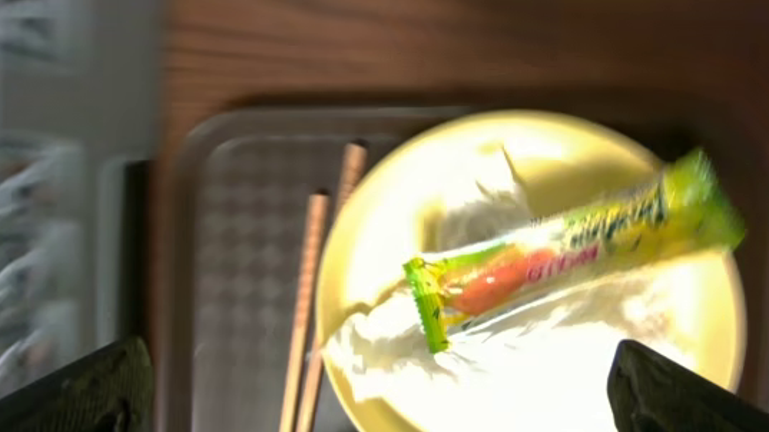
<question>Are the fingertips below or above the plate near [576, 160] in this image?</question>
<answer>below</answer>
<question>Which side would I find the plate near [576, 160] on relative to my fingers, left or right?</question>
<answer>right</answer>
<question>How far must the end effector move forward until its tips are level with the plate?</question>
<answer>131 millimetres</answer>
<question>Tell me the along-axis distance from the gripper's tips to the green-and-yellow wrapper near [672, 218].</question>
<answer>99 millimetres</answer>
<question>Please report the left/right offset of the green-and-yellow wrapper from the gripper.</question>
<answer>121 millimetres right</answer>
